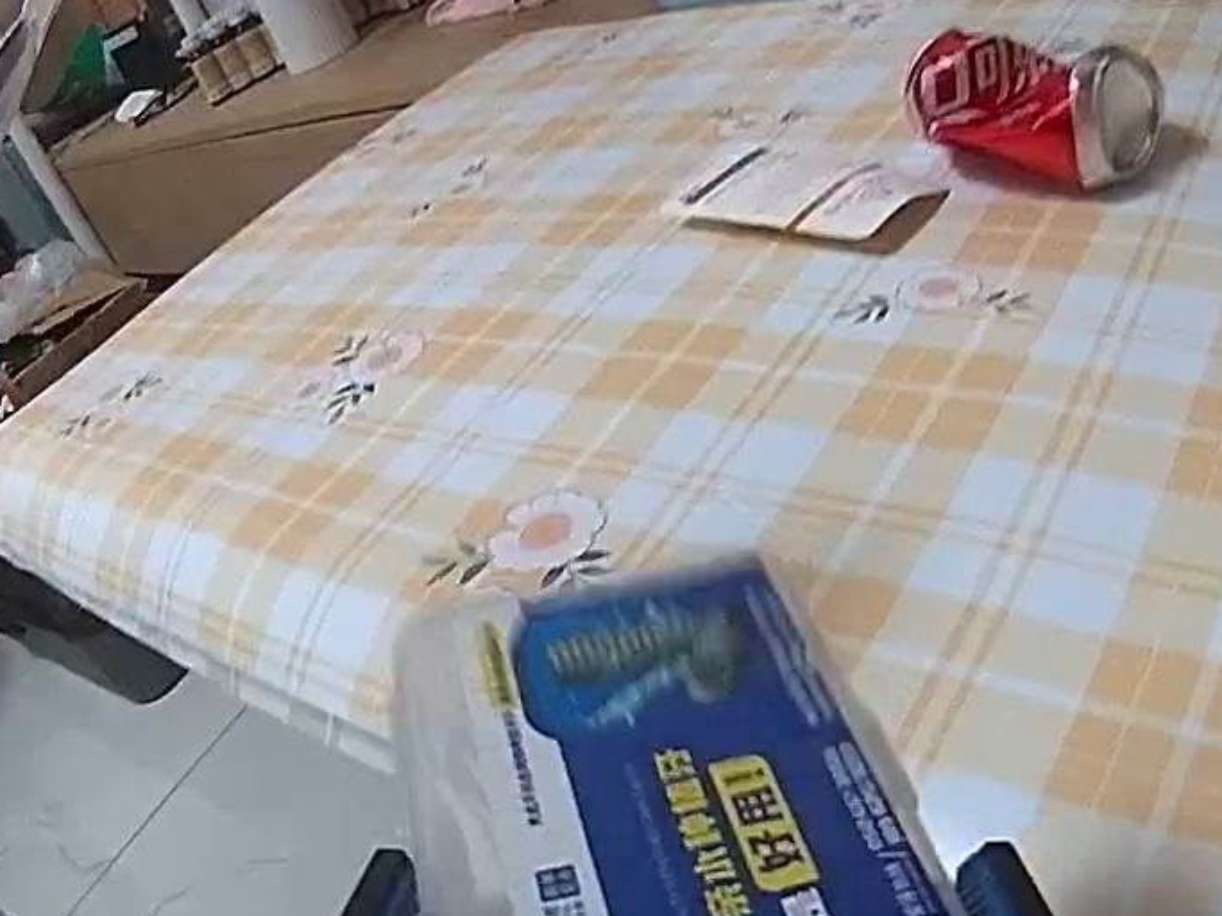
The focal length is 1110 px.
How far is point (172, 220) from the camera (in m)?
1.451
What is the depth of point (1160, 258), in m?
0.364
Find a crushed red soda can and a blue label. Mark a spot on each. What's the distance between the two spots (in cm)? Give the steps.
Crushed red soda can: pixel (1065, 118), depth ≈ 37.4 cm
Blue label: pixel (766, 893), depth ≈ 10.4 cm
Offset across the image ≈ 24.9 cm
Depth offset = 37.4 − 10.4 = 27.0 cm
Distance = √(offset across the image² + depth offset²) = √(24.9² + 27.0²) = 36.7 cm
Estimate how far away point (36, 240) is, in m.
1.627
